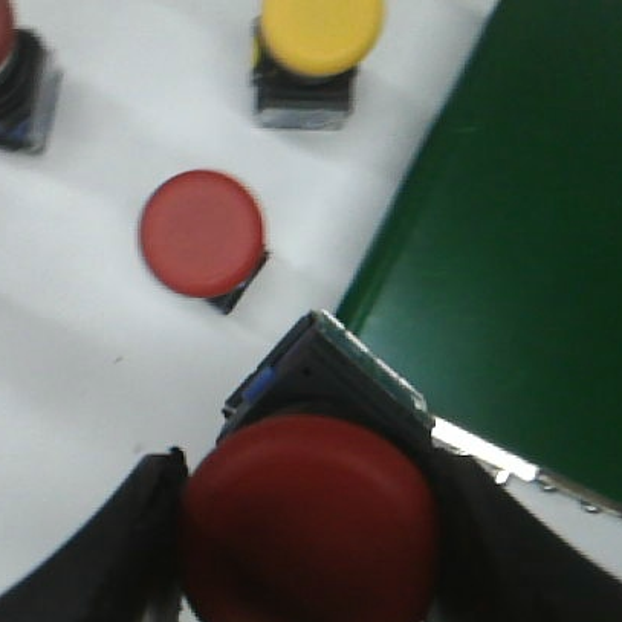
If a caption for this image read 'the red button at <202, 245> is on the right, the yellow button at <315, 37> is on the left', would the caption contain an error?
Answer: yes
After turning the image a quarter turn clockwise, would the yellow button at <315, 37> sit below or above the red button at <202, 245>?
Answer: below
